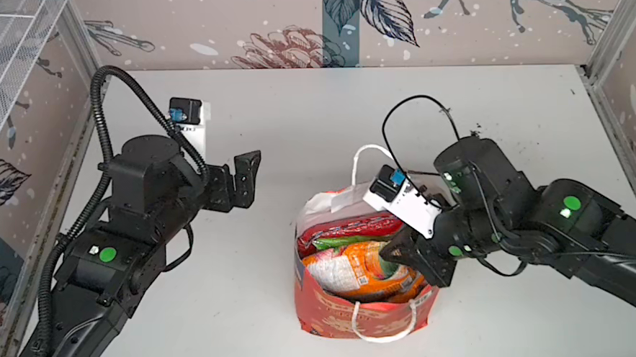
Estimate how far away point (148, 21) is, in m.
1.176
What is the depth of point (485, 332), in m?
0.857
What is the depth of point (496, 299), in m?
0.893
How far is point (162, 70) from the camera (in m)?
1.254
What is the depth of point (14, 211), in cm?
96.8
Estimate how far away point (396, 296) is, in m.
0.737
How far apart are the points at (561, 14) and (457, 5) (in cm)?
23.7
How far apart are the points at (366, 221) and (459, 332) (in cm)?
27.7
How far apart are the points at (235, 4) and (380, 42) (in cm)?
34.6
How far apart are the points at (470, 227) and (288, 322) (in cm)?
42.3
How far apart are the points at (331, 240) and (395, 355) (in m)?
0.247
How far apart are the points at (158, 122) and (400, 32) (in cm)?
73.1
